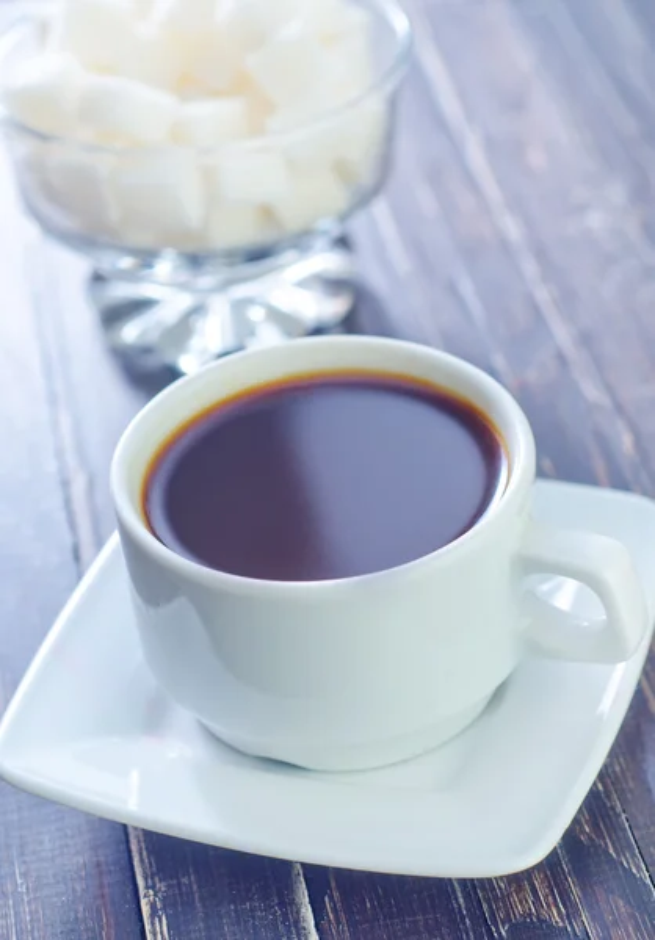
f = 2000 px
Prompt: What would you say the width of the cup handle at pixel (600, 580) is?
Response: 2.3 centimetres.

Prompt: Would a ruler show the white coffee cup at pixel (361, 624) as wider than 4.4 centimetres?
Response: Yes.

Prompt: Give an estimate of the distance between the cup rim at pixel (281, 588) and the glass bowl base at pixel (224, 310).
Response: 20.9 centimetres.

